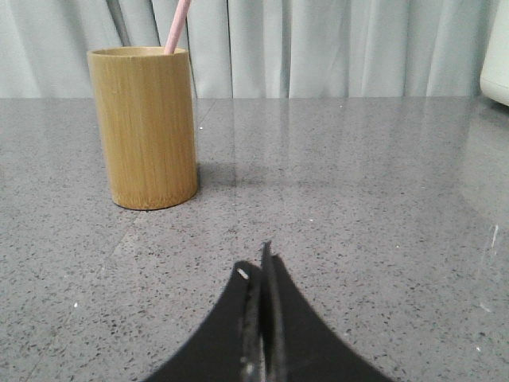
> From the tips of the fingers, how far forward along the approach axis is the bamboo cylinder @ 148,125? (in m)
0.213 metres
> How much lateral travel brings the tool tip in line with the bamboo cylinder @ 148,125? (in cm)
8.8 centimetres left
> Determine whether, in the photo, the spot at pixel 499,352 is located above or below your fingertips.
below
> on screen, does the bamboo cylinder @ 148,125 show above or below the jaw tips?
above
